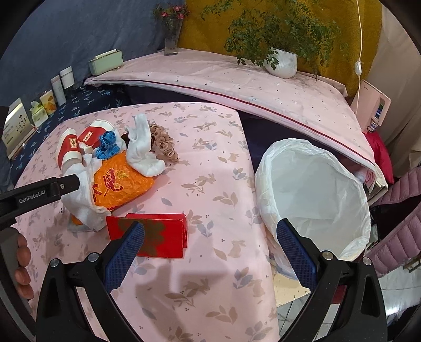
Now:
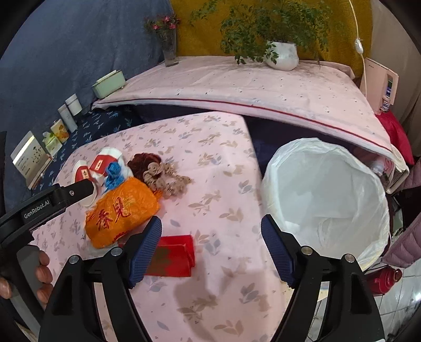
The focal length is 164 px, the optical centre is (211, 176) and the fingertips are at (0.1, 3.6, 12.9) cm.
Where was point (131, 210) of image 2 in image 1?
[123, 184]
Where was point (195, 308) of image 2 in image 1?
[186, 293]
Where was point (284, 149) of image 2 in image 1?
[278, 144]
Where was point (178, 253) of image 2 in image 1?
[171, 231]
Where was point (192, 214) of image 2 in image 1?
[185, 194]
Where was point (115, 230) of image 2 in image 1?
[103, 204]
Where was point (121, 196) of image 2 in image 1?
[114, 167]
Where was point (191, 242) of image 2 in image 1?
[184, 221]
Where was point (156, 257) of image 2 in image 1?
[147, 235]
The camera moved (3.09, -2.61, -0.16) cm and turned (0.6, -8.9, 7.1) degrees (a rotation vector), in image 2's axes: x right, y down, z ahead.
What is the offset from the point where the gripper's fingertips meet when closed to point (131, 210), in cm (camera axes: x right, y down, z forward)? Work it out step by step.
Match in image 1: (123, 184)
Lens distortion: large, but it mostly cancels out here
Corrected for the turn = (123, 184) rotated by (-0.6, 8.9, -7.1) degrees = (155, 194)
Disparity in x = 155 − 131 = 24 px
Pixels from centre = 155 − 211 = -56 px
Depth = (focal length × move right − pixels from centre × move ahead) ÷ disparity = (164 × 3.09 − (-56) × (-0.16)) ÷ 24 = (506.76 − 8.96) ÷ 24 = 497.8 ÷ 24 = 20.7 cm
Right of the camera ≈ -11.2 cm
Down from the camera ≈ 4.8 cm
From the fingertips = (right, down, depth) − fingertips = (-11.2, 4.8, 20.7) − (0.1, 3.6, 12.9) = (-11.3, 1.2, 7.8) cm
Would the fingertips close on that exact spot? no
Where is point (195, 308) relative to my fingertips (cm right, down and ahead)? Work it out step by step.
Match in image 1: (186, 293)
Lens distortion: too large to triangulate
Depth by eye ≈ 15.2 cm
Right of the camera ≈ -2.0 cm
Down from the camera ≈ 16.1 cm
From the fingertips = (right, down, depth) − fingertips = (-2.0, 16.1, 15.2) − (0.1, 3.6, 12.9) = (-2.1, 12.5, 2.3) cm
Would the fingertips close on that exact spot? no
